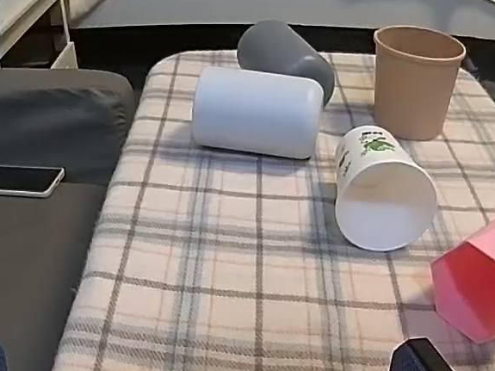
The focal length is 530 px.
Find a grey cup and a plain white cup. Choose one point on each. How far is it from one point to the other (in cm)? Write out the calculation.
Grey cup: pixel (270, 46), depth ≈ 50.1 cm
Plain white cup: pixel (251, 112), depth ≈ 42.3 cm
Offset in the image plane ≈ 8.5 cm
Depth offset = 50.1 − 42.3 = 7.8 cm
Total distance = √(offset in the image plane² + depth offset²) = √(8.5² + 7.8²) = 11.5 cm
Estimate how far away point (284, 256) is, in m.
0.362
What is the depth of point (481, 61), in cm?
162.1
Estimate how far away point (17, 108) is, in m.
0.741
